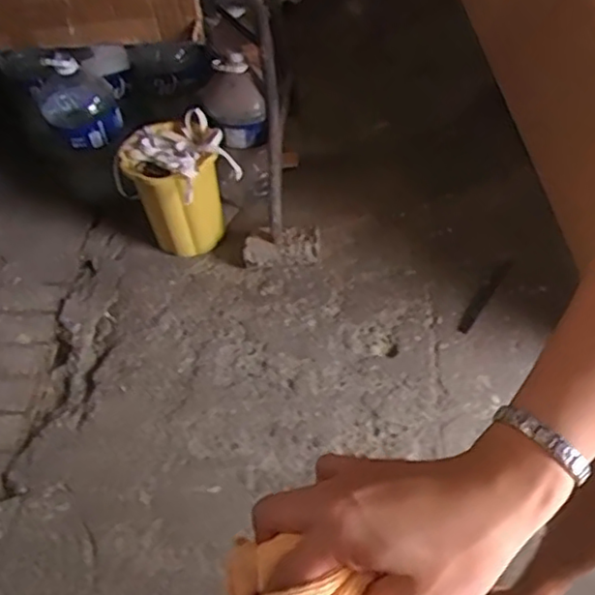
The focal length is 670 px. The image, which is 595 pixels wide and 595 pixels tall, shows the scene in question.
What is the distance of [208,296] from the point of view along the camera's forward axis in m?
1.566

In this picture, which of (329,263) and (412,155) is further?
(412,155)

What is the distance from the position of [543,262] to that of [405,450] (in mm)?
583

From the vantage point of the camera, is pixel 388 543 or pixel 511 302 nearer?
pixel 388 543

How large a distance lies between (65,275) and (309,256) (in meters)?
0.606

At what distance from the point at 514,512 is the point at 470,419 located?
0.998 metres

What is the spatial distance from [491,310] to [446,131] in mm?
782

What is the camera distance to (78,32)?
118.8 cm

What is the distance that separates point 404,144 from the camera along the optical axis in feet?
6.408

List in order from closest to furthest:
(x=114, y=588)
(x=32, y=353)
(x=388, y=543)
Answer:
(x=388, y=543) → (x=114, y=588) → (x=32, y=353)

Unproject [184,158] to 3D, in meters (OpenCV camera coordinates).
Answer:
(-0.249, -0.308, 1.487)

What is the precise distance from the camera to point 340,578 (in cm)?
31.6

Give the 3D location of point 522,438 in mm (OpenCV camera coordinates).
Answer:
(108, 67, 315)

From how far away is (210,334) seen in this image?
4.867 ft

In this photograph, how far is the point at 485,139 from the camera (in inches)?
77.85

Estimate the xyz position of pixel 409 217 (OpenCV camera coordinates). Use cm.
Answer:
(28.6, -20.4, 169.0)

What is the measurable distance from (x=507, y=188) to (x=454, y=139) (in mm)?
340

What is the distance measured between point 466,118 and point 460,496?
6.207 ft

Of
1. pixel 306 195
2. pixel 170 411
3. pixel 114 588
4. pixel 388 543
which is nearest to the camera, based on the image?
pixel 388 543

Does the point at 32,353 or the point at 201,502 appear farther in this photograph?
the point at 32,353

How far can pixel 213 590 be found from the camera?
1.091m

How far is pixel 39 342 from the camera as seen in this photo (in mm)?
1524

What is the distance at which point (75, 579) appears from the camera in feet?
3.724
